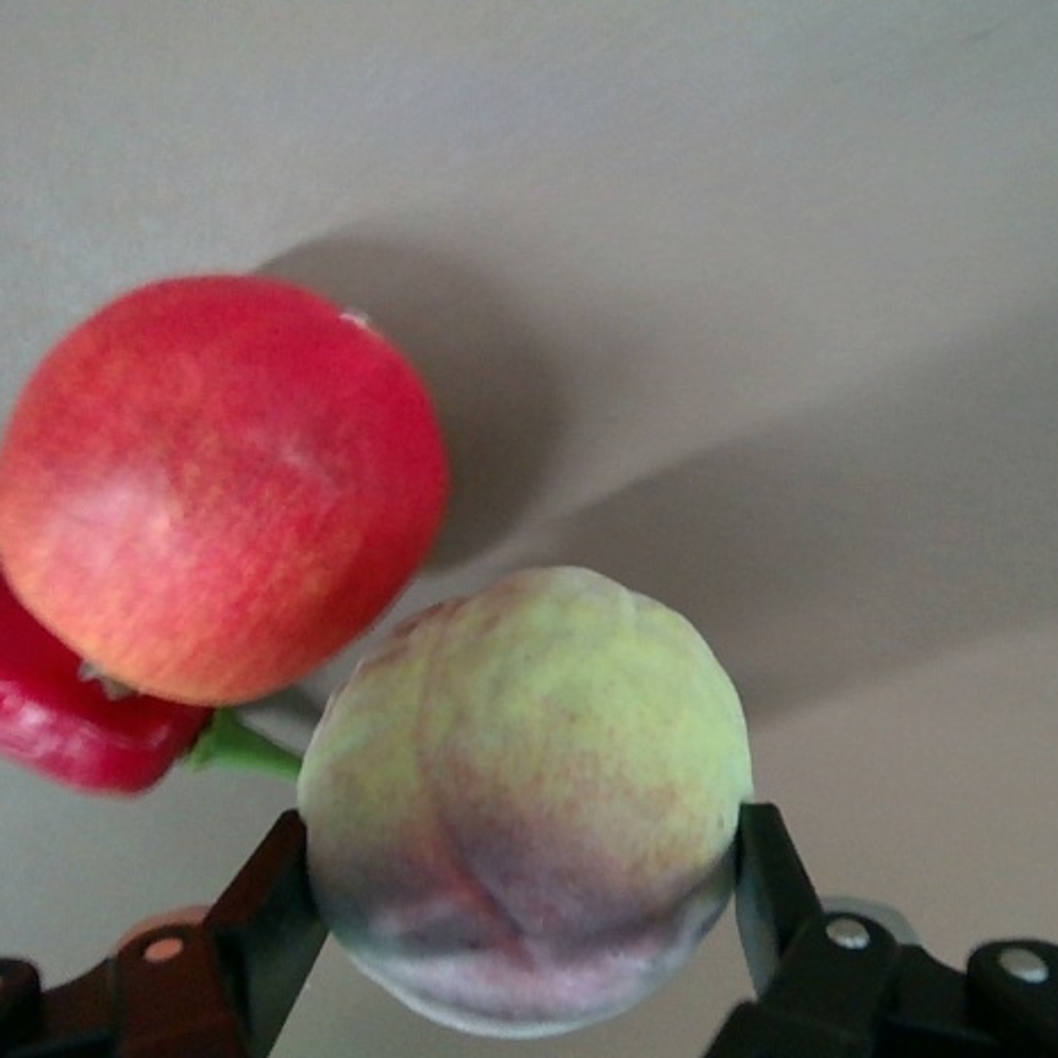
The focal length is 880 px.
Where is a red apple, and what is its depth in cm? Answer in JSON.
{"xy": [216, 484], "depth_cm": 13.6}
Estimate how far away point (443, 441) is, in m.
0.200
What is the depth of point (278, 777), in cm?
23.7
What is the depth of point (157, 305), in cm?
14.1
